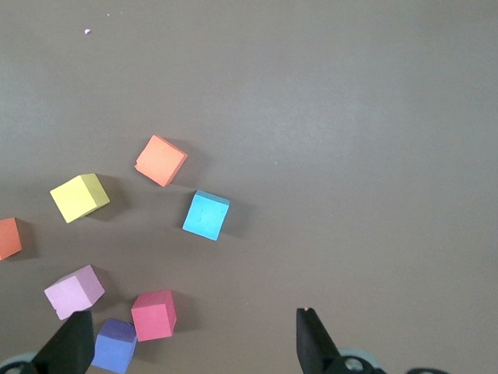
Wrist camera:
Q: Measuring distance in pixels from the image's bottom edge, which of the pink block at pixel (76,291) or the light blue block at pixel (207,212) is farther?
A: The light blue block
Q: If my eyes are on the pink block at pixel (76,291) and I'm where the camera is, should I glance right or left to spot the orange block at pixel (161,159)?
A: Right
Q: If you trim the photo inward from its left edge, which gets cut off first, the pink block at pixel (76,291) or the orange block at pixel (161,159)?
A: The pink block
